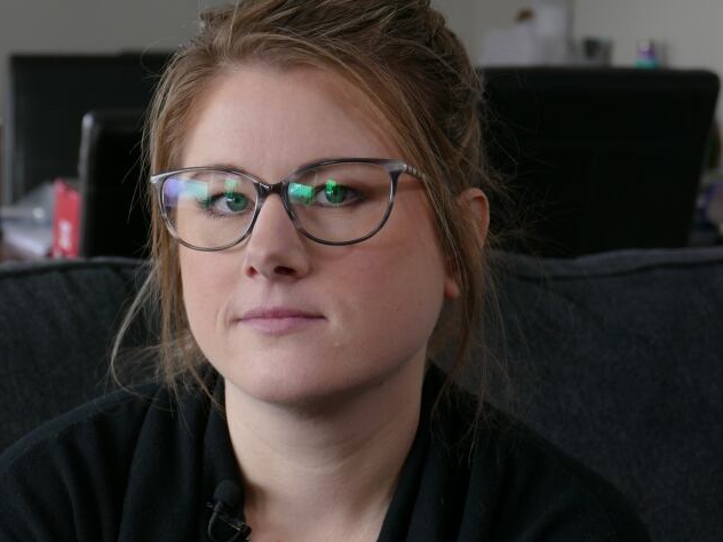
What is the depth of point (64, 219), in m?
1.784
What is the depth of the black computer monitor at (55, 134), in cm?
237.4
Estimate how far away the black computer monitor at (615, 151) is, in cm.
162.2
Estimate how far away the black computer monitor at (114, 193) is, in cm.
143.0
